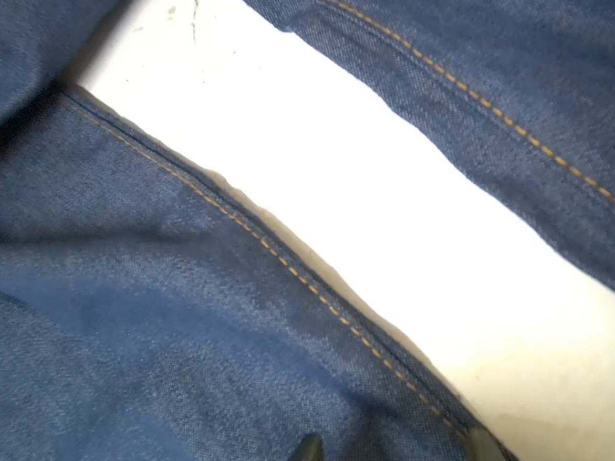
Q: Okay, how far behind the surface at 544,263 does the surface at 239,148 sit in millimetres?
A: 60 millimeters
Q: What depth would a depth sensor at the camera report for the surface at 74,264 in millimetres?
A: 158 millimeters
Q: Can you estimate how far the surface at 453,214 is from the surface at 74,264 in millimetres?
A: 142 millimeters
Q: Camera-to-surface at 453,214 range in millimetres?
A: 101 millimeters
